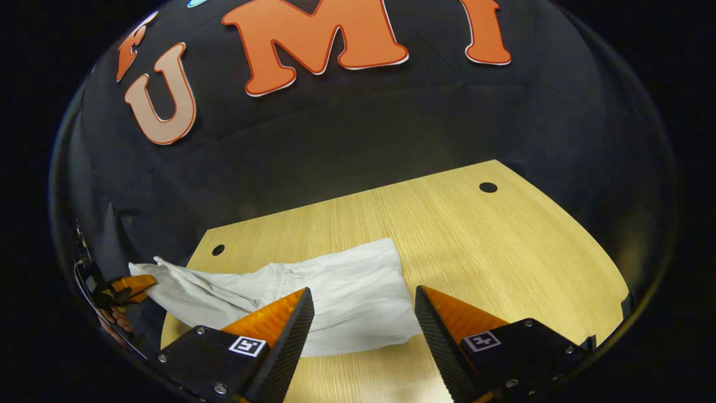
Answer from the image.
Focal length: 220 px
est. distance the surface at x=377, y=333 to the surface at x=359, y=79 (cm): 54.7
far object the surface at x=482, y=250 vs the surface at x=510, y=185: surface at x=510, y=185
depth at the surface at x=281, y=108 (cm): 43.1
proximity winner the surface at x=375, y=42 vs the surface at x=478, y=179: surface at x=375, y=42
